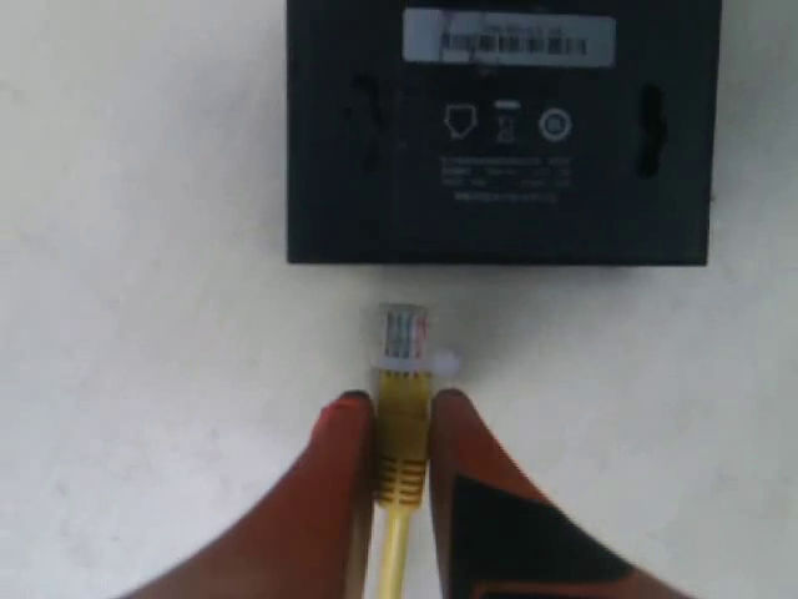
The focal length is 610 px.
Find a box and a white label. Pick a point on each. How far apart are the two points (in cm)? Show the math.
Box: pixel (499, 187), depth ≈ 11.8 cm
White label: pixel (510, 38), depth ≈ 11.6 cm
Gap in the image plane ≈ 2.8 cm
Depth gap = 11.8 - 11.6 = 0.2 cm
Straight-line distance = √(gap in the image plane² + depth gap²) = √(2.8² + 0.2²) = 2.8 cm
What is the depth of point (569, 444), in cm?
14.8
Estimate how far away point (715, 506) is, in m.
0.15
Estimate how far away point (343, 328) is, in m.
0.14
